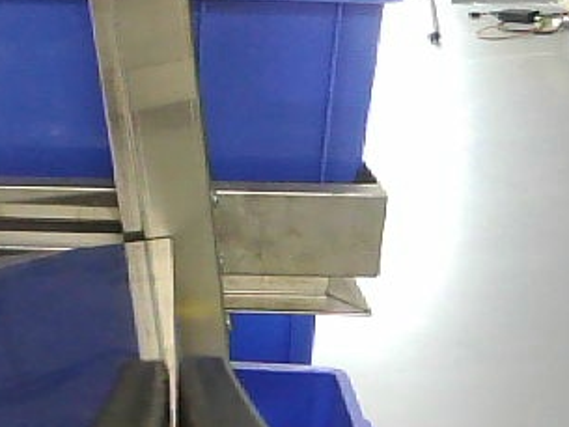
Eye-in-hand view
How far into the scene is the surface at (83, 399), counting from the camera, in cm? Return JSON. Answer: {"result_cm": 44.8}
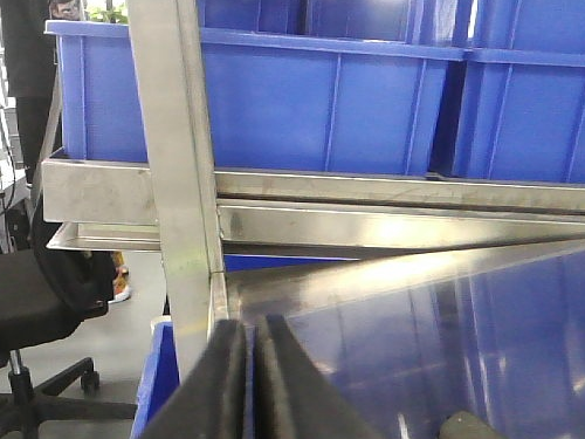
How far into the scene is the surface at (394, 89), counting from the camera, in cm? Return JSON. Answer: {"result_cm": 68.0}
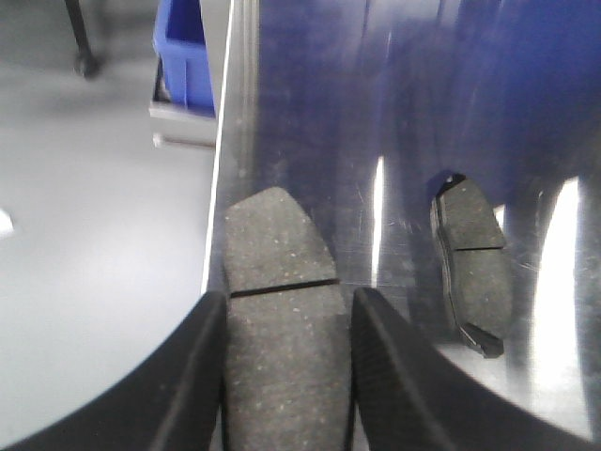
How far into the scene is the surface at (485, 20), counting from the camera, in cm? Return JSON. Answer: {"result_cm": 38.3}
